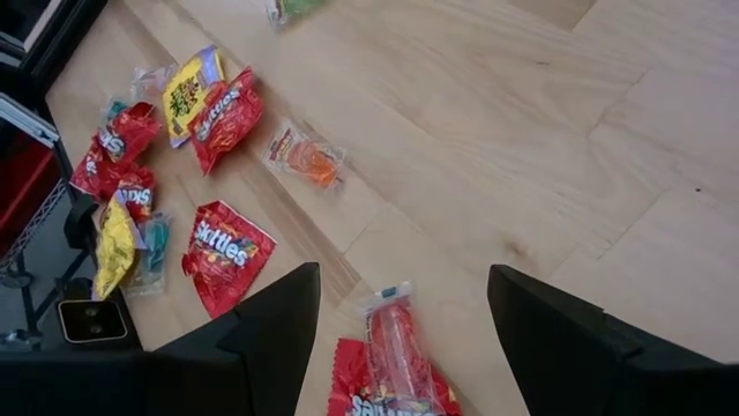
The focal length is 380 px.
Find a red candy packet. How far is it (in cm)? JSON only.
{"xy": [232, 246], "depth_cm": 27.6}
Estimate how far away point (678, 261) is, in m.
0.161
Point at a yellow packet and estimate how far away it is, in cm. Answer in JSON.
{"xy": [199, 74], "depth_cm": 34.6}
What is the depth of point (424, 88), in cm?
24.5
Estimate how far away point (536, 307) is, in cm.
8.0
